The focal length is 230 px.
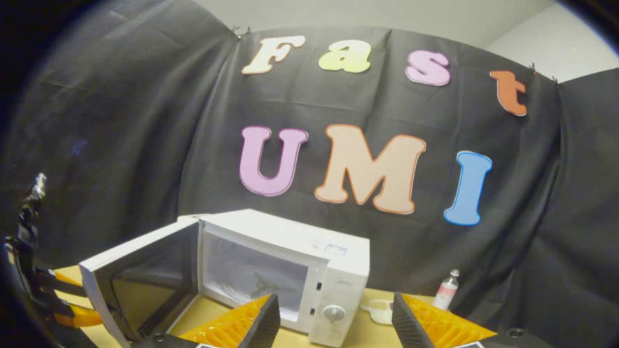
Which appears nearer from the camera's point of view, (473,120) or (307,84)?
(473,120)

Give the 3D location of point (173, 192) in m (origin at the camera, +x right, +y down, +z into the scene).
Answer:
(-0.630, 0.070, 0.885)

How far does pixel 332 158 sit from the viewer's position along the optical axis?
82.5 cm

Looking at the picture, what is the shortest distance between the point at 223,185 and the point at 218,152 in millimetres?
173

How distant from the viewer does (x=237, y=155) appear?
3.052 feet

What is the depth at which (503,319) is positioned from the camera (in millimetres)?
456

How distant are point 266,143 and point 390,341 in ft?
2.950

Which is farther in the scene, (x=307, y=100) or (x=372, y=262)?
(x=307, y=100)

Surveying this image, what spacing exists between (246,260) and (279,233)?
230 mm

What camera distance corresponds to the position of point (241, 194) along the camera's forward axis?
0.907m

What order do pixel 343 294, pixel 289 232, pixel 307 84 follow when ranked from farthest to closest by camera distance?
pixel 307 84, pixel 289 232, pixel 343 294

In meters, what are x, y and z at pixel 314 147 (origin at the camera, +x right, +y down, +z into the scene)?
(0.019, -0.116, 0.849)

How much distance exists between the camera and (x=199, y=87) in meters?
0.934

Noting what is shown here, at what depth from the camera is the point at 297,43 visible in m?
0.949

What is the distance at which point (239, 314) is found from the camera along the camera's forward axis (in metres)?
0.100

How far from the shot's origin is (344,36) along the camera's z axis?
2.934 feet

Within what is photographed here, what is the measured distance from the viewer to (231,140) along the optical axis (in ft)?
3.112

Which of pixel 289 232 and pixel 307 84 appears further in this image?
pixel 307 84

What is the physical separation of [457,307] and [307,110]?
3.708ft

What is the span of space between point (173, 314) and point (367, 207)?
71.8cm

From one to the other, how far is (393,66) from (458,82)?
29.5 cm

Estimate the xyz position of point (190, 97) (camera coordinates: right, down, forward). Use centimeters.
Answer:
(-57.7, -43.2, 90.6)

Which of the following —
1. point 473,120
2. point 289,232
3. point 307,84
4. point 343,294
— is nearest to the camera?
point 343,294
